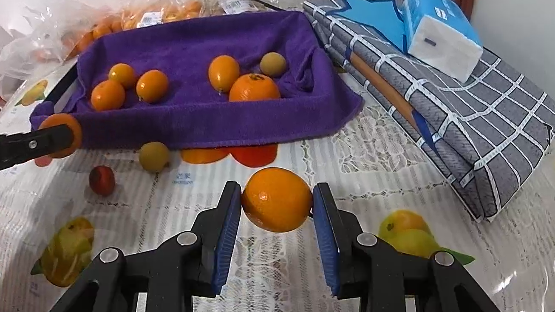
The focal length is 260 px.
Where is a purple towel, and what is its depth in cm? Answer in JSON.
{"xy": [192, 116], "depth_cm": 19.9}
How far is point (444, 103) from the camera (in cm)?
17.7
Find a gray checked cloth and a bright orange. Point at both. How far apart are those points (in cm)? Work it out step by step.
Gray checked cloth: at (485, 130), depth ≈ 17.9 cm
Bright orange: at (275, 199), depth ≈ 10.7 cm
Difference in the image plane ≈ 18.9 cm
Depth difference = 17.9 − 10.7 = 7.2 cm
Total distance = √(difference in the image plane² + depth difference²) = √(18.9² + 7.2²) = 20.2 cm
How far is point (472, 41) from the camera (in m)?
0.22
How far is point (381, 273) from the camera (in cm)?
5.8
